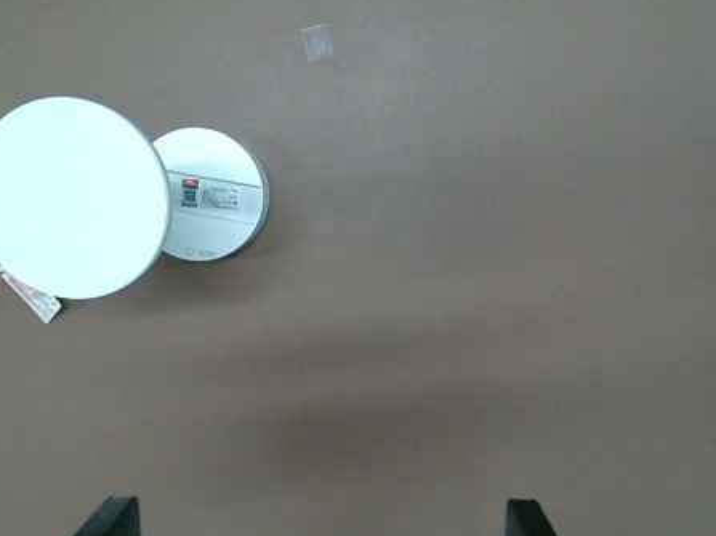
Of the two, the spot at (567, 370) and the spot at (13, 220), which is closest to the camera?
The spot at (13, 220)
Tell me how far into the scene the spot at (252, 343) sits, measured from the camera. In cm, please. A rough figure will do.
60 centimeters
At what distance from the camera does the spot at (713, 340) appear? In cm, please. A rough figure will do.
60 centimeters
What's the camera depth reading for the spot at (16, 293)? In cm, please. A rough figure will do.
59 centimeters
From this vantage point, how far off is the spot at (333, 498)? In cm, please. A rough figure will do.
62 centimeters
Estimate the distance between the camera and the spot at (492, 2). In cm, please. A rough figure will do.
56 centimeters
